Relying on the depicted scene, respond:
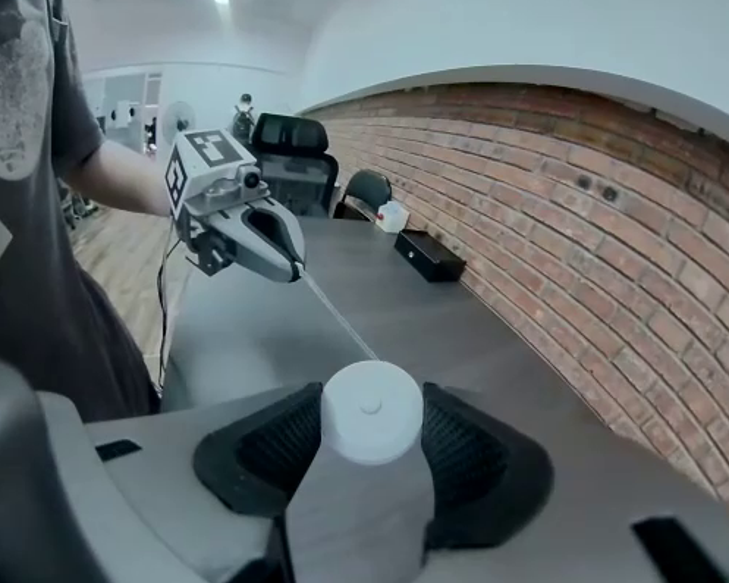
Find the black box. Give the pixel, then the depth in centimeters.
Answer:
[429,256], 69.2 centimeters

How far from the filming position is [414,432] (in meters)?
0.089

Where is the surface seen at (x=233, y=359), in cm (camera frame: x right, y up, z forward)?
(-22.0, -11.6, 34.1)

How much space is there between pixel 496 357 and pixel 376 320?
308mm

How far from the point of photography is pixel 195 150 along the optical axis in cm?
16.6

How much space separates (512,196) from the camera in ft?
1.788

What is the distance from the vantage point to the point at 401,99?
930mm

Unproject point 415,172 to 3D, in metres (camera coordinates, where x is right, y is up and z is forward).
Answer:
(0.231, 0.540, 0.908)

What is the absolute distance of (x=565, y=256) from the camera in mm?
437

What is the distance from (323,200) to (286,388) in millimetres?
946

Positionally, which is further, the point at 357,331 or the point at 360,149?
the point at 360,149

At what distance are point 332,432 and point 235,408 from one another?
27.4cm

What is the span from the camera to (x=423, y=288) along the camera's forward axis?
2.168ft

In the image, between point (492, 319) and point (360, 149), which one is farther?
point (360, 149)

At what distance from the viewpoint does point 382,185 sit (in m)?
1.093

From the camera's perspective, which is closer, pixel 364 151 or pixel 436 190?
pixel 436 190

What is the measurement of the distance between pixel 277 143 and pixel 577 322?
1266 millimetres

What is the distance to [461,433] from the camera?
0.068 meters

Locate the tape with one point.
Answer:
(335,313)
